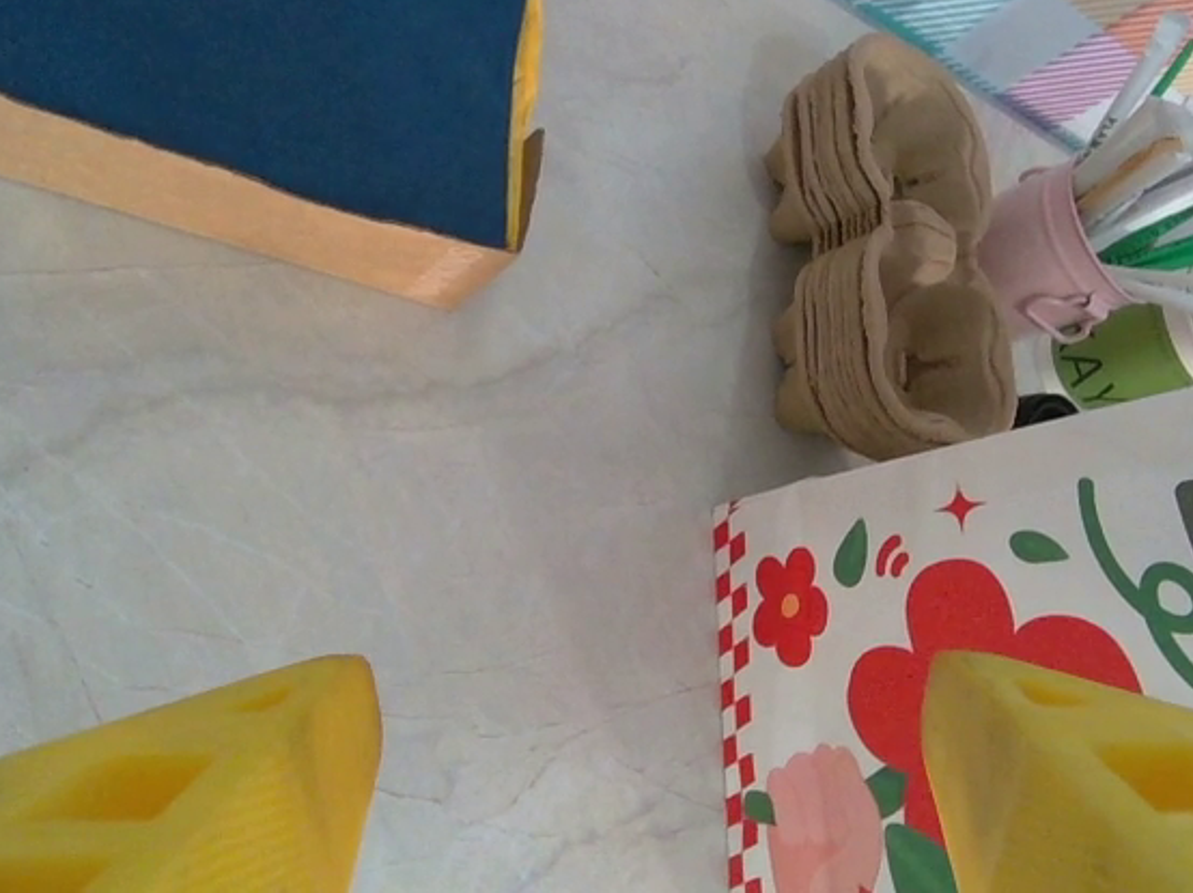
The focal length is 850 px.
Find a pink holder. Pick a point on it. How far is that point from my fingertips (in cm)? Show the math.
Where the fingertips would meet: at (649, 699), depth: about 9.3 cm
Pink holder: at (1054, 289), depth: about 47.3 cm
Ahead = object depth - fingertip depth = 47.3 - 9.3 = 38.0 cm
Right of the fingertips: about 23.0 cm
Down from the fingertips: about -8.6 cm
Total distance = sqrt(ahead^2 + right^2 + down^2) = sqrt(38.0^2 + 23.0^2 + (-8.6)^2) = 45.2 cm
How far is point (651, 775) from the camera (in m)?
0.336
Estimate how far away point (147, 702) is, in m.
0.246
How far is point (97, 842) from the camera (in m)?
0.057
